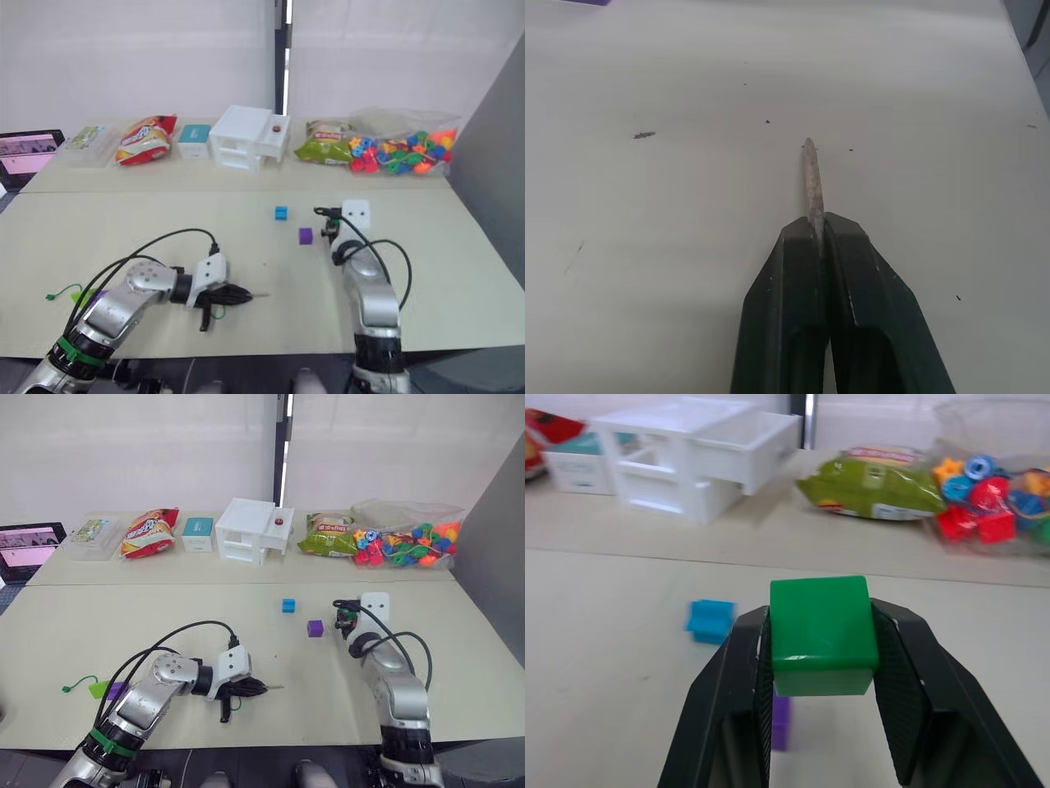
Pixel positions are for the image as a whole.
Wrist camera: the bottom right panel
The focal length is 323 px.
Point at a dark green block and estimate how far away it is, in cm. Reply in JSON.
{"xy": [822, 631], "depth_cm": 8.7}
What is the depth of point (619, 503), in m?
0.45
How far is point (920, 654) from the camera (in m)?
0.07
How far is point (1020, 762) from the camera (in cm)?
5.3
